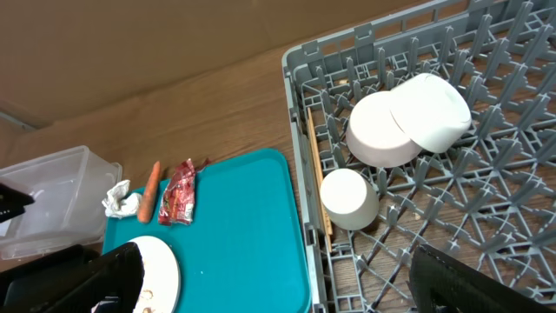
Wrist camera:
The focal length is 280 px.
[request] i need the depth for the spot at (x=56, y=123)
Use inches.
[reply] 35 in
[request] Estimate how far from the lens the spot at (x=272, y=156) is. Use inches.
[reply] 21 in
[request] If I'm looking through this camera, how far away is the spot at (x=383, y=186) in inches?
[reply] 16 in
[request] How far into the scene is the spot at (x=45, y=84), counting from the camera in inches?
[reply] 30 in
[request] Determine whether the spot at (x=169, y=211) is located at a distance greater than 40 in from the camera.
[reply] No
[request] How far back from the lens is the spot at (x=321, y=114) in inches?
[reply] 22 in
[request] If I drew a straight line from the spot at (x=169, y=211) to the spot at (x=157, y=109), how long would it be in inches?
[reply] 13 in
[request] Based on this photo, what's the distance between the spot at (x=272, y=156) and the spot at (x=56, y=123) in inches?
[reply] 30 in
